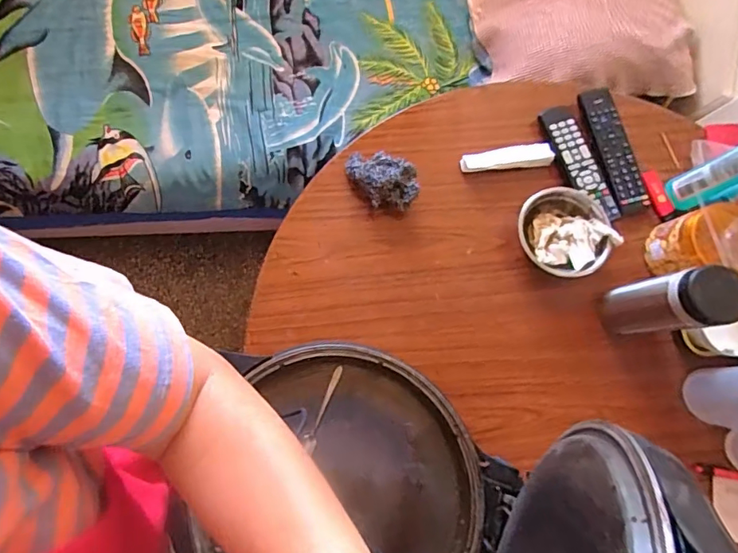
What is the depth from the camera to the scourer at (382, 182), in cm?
72.8
